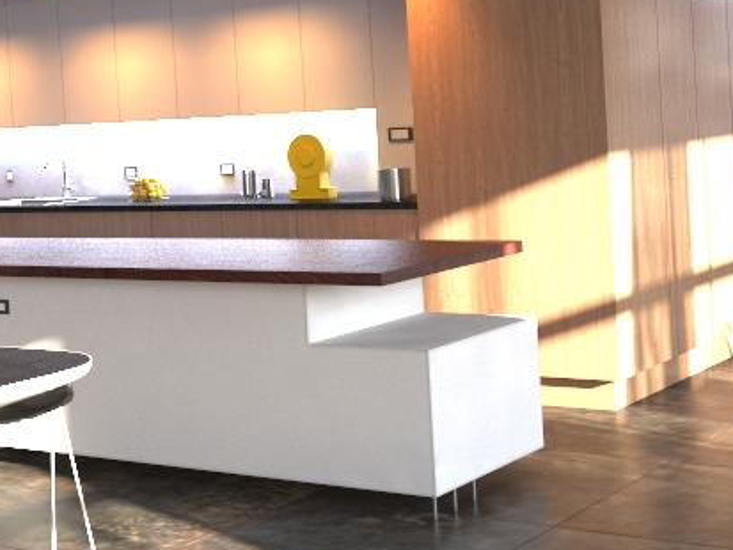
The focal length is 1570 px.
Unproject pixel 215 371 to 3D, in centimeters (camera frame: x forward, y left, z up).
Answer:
(646, 62, -40)

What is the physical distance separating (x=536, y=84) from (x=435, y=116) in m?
0.60

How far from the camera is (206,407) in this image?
6510 mm

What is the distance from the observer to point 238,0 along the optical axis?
943cm

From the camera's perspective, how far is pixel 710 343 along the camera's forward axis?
900cm

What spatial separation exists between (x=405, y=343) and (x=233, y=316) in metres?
0.75

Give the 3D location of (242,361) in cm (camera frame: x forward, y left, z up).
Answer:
(638, 50, -35)

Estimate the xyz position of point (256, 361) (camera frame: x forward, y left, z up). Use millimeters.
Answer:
(6342, 444, -344)

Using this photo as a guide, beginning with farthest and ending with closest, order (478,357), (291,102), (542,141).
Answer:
(291,102)
(542,141)
(478,357)

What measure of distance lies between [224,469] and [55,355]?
2.24m

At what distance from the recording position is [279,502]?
641cm

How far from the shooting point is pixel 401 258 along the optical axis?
6318 mm

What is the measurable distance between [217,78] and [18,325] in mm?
2990

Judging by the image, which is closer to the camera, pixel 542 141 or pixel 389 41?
pixel 542 141

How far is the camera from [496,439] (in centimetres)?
637

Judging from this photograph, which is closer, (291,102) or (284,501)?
(284,501)

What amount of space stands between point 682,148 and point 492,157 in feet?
3.75

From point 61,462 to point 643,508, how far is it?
2.72 metres

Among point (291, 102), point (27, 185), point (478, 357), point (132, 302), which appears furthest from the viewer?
point (27, 185)

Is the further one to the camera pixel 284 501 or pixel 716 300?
pixel 716 300

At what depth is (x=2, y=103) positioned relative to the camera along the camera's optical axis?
10.6 m

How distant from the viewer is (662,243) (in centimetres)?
827

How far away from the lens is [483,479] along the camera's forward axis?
6.65m
